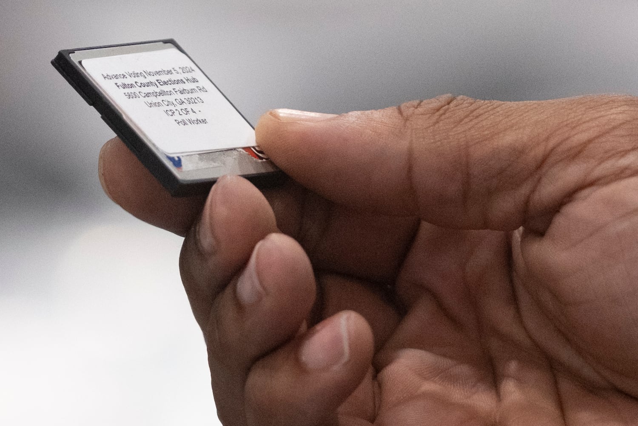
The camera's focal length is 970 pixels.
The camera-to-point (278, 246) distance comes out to 18.5 cm.
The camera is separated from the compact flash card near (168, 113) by 20.7 cm.
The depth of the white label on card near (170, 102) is 21.1 cm.
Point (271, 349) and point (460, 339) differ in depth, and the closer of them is point (271, 349).
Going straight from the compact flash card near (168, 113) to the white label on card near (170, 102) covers 0.5 cm.
